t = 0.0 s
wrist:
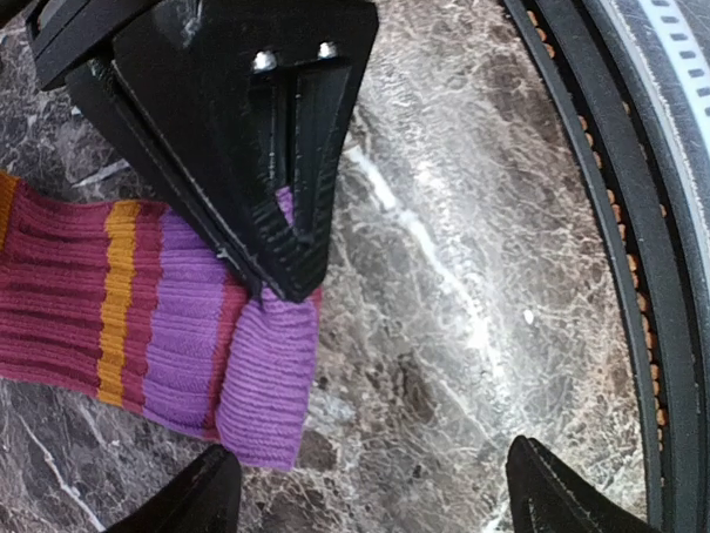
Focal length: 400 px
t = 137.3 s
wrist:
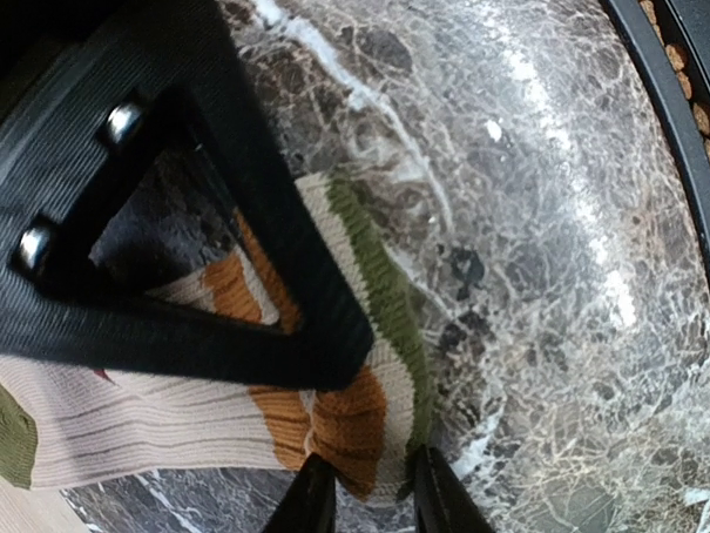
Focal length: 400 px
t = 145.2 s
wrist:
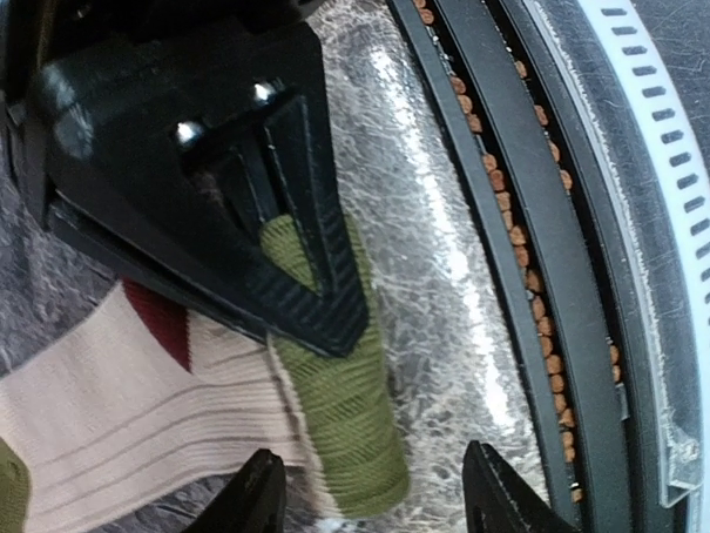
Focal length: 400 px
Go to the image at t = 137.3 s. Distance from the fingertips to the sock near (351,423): 0.8 inches.
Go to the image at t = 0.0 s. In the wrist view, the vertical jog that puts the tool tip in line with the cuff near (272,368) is 0.6 inches up.
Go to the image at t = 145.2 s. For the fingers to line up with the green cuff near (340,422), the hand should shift 0.3 inches to the left.
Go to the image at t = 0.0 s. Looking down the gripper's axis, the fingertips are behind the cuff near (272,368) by 0.8 inches.
